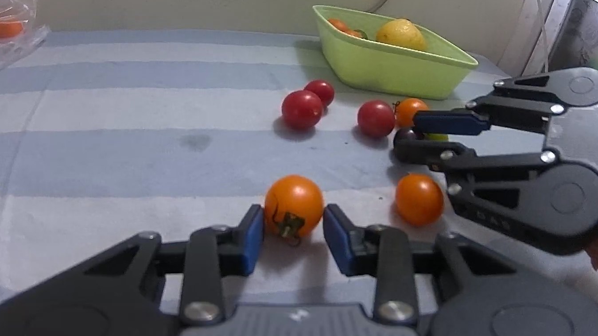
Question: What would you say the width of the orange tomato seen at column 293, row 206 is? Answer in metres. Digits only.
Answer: 0.029

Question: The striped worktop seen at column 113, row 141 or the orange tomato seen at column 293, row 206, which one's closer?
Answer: orange tomato

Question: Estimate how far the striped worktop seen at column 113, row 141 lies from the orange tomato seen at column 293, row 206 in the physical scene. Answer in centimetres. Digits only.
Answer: 13.7

